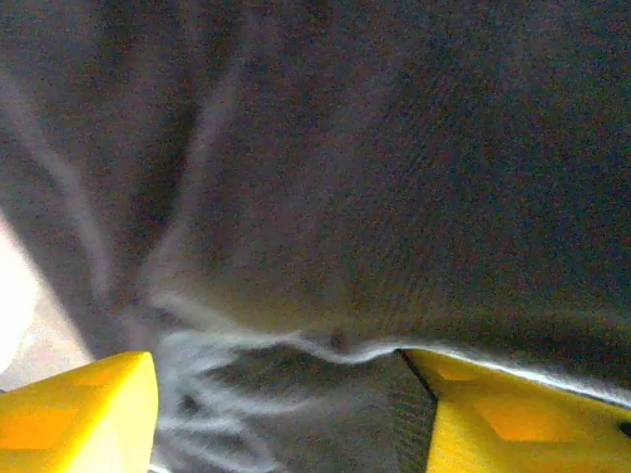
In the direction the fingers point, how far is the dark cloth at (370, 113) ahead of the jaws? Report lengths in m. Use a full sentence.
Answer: Along the tool axis, the dark cloth at (370, 113) sits beyond the tool tip by 0.017 meters.
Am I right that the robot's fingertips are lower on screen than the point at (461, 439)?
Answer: No.
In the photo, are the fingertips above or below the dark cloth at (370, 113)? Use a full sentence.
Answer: The fingertips appear below the dark cloth at (370, 113) in the photo.
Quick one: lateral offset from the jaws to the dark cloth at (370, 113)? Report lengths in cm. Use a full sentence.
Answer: The lateral move that lines the hand up with the dark cloth at (370, 113) is 1.7 centimeters right.
